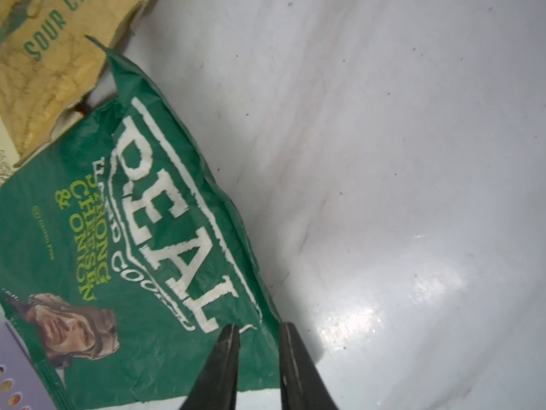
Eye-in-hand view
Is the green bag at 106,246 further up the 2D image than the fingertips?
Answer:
Yes.
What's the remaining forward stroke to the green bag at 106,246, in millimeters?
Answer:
About 53 millimeters along the axis.
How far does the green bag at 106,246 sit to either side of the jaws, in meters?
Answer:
Looks like 0.095 meters left.
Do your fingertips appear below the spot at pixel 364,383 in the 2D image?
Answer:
No.
